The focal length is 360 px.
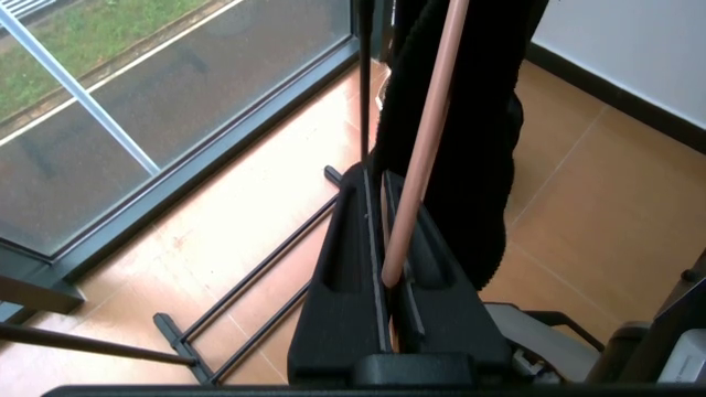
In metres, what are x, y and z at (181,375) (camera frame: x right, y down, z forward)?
(-0.494, 0.519, 1.035)

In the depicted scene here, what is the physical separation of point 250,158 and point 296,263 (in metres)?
0.46

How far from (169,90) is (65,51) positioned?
28.9cm

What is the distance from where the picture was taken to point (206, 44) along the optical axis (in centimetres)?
110.2

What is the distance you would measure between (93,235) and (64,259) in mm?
107

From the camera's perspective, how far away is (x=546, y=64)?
1529 millimetres

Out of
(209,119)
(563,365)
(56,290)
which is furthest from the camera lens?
(209,119)

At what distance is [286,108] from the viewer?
1.43m

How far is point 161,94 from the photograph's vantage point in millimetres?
1091

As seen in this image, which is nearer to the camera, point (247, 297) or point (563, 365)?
point (563, 365)

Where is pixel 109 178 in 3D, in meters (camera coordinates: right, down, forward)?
(-0.770, -0.063, 1.135)

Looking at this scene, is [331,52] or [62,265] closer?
[62,265]

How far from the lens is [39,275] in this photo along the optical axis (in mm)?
1027

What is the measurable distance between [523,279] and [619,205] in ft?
1.54

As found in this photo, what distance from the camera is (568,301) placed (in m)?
1.12

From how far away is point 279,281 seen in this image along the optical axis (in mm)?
1153

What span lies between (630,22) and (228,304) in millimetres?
1640

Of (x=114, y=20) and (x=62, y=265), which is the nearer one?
(x=114, y=20)

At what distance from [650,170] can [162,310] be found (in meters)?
1.77

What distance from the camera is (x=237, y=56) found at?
121.9cm

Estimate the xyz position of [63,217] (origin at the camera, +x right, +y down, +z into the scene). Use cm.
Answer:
(-89.1, 6.2, 109.8)

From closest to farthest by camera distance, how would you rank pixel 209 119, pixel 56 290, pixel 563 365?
pixel 563 365 → pixel 56 290 → pixel 209 119

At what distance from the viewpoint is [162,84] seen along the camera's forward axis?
107.3 centimetres
